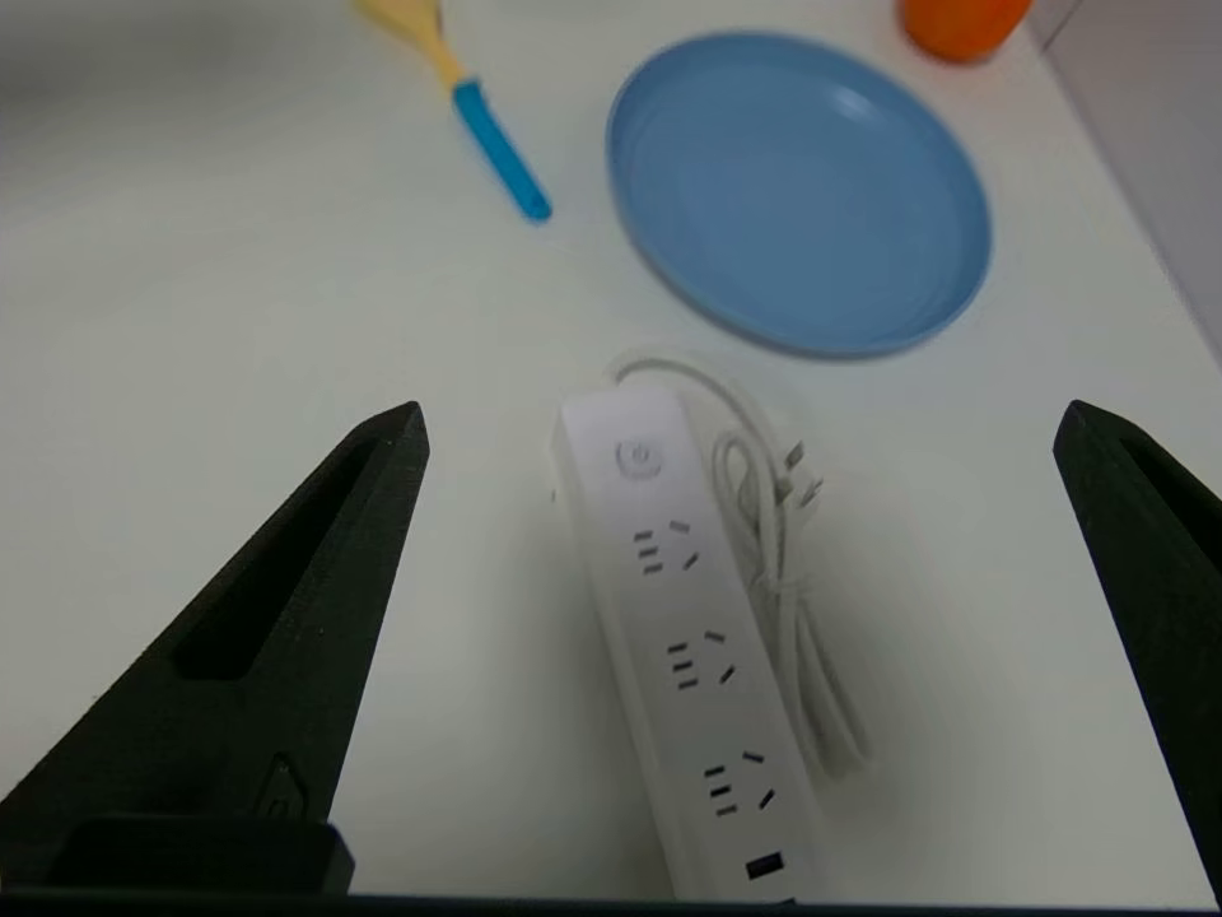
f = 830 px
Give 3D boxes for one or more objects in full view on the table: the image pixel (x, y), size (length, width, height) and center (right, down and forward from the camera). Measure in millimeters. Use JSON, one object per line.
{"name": "blue plate", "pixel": [797, 195], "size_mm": [197, 186, 22], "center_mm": [97, -137, 419]}

